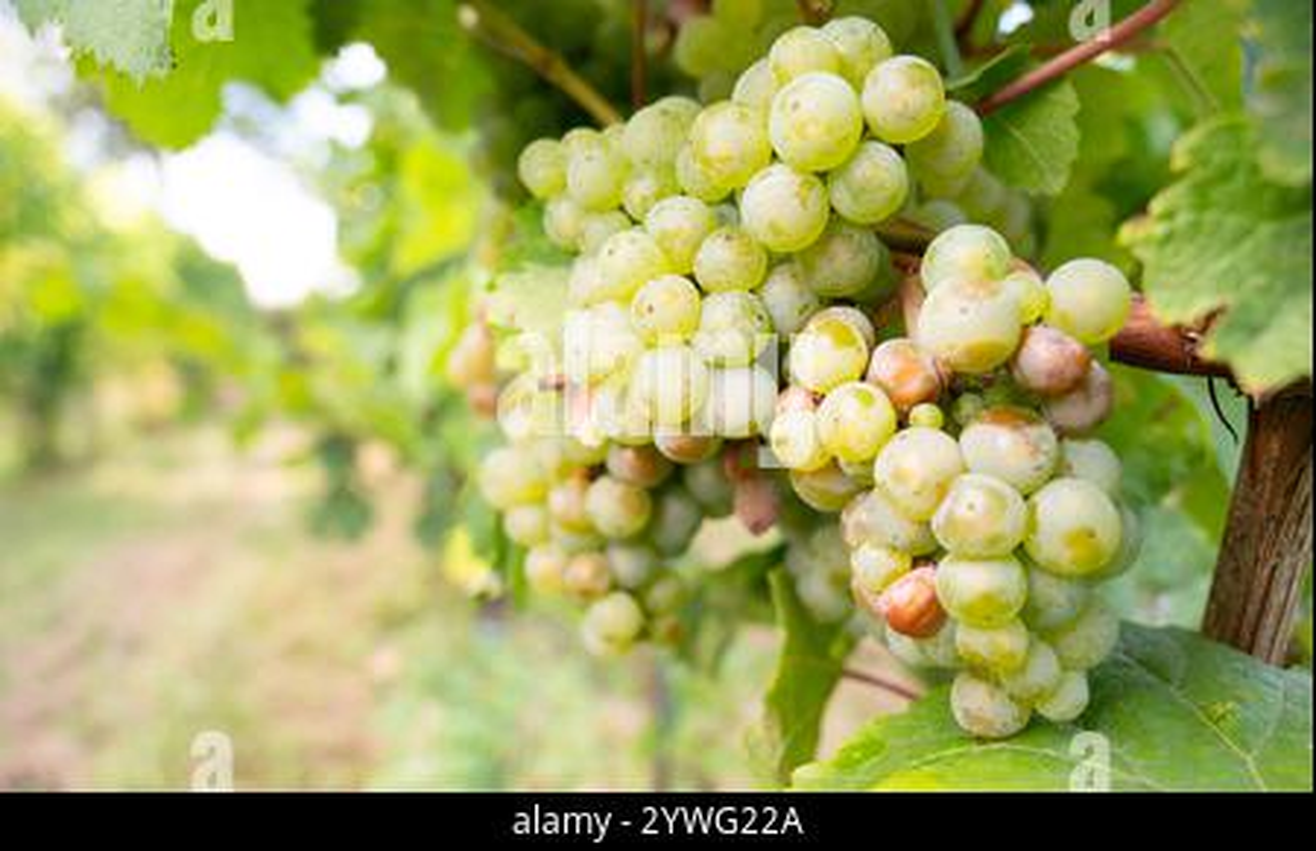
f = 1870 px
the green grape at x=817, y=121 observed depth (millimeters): 270
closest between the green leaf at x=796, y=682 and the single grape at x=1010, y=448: single grape
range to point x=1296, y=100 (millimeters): 228
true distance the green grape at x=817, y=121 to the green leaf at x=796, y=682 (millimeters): 130
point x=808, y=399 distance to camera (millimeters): 277
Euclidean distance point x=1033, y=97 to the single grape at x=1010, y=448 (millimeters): 75
